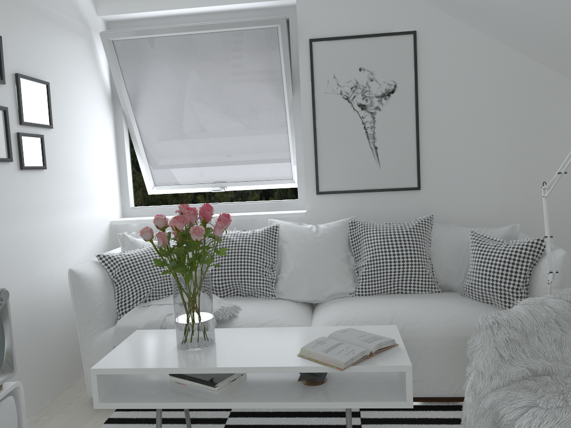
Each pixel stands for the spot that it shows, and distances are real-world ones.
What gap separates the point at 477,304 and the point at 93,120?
272 cm

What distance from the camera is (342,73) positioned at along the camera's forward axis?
3.40 metres

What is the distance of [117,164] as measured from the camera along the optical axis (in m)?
3.75

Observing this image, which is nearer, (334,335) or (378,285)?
(334,335)

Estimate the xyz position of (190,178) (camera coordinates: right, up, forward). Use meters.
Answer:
(-0.79, 0.29, 4.09)

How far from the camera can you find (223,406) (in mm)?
1851

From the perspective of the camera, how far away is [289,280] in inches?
118

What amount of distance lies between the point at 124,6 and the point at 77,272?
6.50ft

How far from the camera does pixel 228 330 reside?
2.25 meters

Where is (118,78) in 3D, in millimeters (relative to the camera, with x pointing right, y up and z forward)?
(-1213, 982, 3592)

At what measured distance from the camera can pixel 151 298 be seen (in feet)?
9.69

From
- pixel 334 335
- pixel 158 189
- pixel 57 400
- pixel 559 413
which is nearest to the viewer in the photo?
pixel 559 413

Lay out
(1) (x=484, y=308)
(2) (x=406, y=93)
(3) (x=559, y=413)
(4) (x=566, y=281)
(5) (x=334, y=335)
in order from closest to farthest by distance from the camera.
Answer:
(3) (x=559, y=413), (5) (x=334, y=335), (4) (x=566, y=281), (1) (x=484, y=308), (2) (x=406, y=93)

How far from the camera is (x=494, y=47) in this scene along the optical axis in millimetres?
3295

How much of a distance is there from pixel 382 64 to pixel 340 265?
1421 mm

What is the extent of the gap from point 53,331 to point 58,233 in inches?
22.3

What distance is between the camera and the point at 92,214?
3336 millimetres

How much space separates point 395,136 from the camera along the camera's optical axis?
3.41 metres

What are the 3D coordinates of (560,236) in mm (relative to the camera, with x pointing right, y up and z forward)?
(1876, -150, 3371)

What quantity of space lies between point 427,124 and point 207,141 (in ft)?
5.45

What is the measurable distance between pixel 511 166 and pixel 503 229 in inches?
28.6

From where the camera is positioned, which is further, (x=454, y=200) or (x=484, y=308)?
(x=454, y=200)

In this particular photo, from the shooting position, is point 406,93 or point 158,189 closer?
point 406,93
